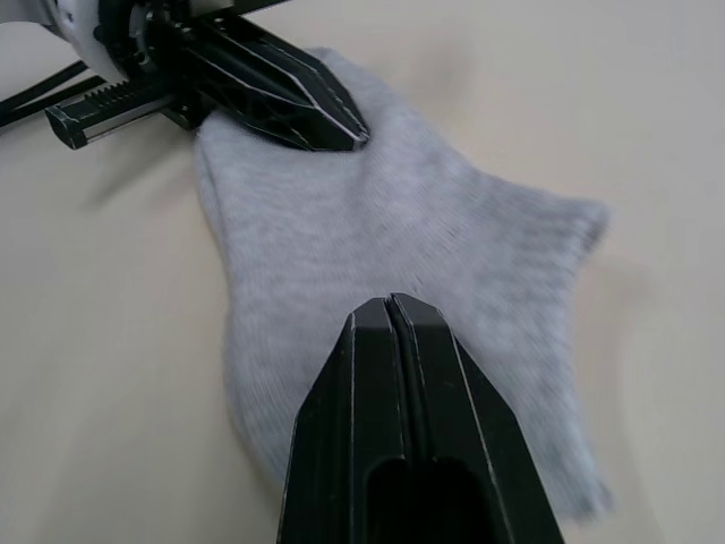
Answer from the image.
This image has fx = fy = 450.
What is the depth value of the spot at (62, 79), in cm?
Answer:
about 24.2 centimetres
The spot at (211, 134) is further than the spot at (297, 419) by how much, in cm?
Answer:
about 10.9 centimetres
Camera distance of the spot at (308, 183), in cm?
Answer:
about 14.7 centimetres
Measured from the camera, is the spot at (250, 121) farther than the spot at (309, 338)?
Answer:
yes
If you measured straight from the spot at (309, 338) to the spot at (211, 134) with a ruler, what would you get, in cm?
Answer:
about 10.8 centimetres
Is the spot at (352, 209) at less than 6.5 centimetres from the camera?
Answer:
no
